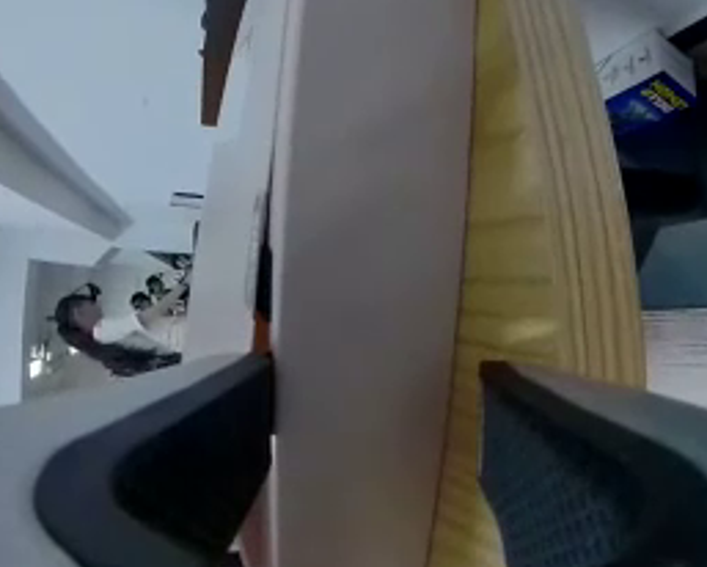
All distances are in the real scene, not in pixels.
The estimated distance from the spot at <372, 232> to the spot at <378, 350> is 1.2 inches.
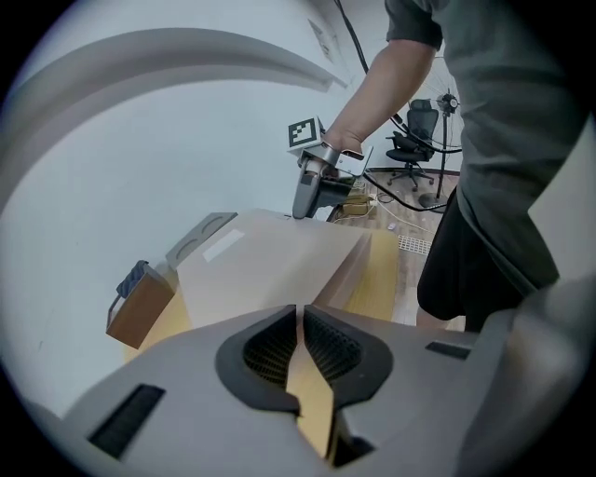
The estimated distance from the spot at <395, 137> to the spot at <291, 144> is 84.6 inches.
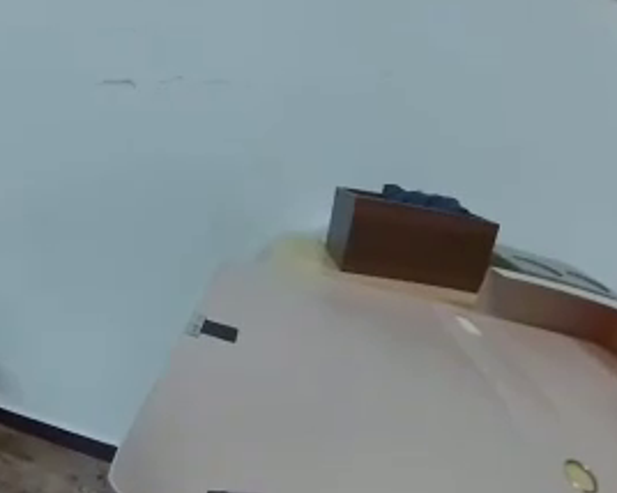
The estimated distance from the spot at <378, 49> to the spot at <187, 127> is 13.7 inches.
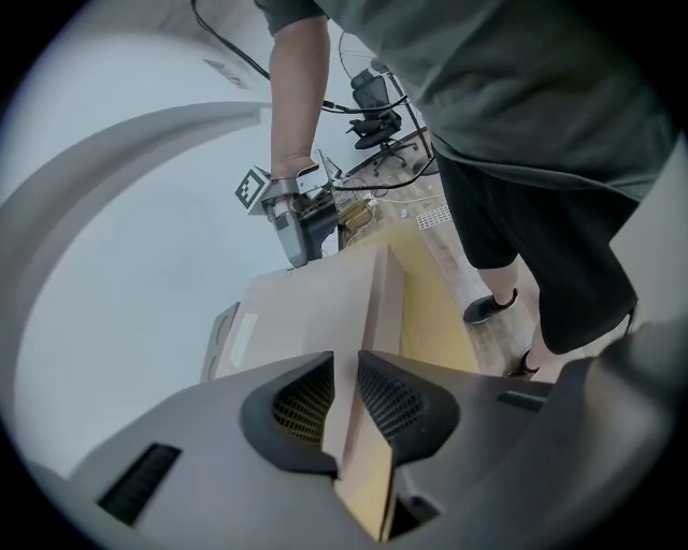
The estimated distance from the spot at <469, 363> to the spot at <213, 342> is 21.6 inches.
